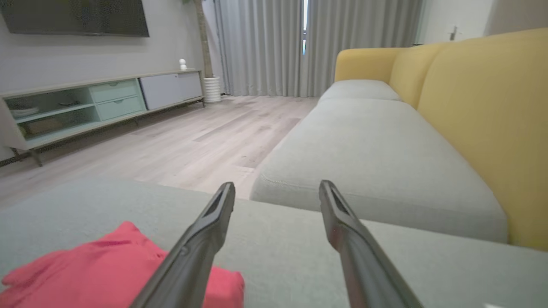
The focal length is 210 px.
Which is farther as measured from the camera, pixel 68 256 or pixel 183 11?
pixel 183 11

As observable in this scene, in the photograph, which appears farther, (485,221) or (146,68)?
(146,68)

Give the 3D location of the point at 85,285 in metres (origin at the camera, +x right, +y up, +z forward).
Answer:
(-0.163, -0.100, 0.174)

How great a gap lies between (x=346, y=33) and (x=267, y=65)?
125.4 cm

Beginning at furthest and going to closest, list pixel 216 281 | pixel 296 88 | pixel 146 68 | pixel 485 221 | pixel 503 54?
pixel 296 88 > pixel 146 68 > pixel 503 54 > pixel 485 221 > pixel 216 281

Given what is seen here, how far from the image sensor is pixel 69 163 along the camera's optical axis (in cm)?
144.9

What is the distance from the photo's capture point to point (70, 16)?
5.148 ft

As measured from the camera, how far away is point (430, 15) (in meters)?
2.148

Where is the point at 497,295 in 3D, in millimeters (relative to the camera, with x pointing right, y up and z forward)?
(238, -133, 208)

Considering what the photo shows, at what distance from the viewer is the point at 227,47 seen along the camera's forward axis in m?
3.525

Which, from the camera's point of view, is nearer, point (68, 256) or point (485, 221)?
point (68, 256)

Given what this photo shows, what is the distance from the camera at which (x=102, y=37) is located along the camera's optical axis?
189.5 centimetres

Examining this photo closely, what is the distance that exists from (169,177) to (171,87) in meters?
1.580

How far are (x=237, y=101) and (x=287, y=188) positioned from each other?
308.2 centimetres

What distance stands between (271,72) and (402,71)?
7.475 feet

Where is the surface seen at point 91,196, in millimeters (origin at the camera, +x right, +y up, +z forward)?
(-365, -52, 411)

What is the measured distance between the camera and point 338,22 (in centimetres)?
287.6

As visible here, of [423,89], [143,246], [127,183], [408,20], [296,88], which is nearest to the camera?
[143,246]

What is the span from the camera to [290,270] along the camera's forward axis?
0.240 metres

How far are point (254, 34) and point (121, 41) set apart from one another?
1.943m

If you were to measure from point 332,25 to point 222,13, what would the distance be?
1.760 m

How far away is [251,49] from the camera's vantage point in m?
3.423

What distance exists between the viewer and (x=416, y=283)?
223 millimetres
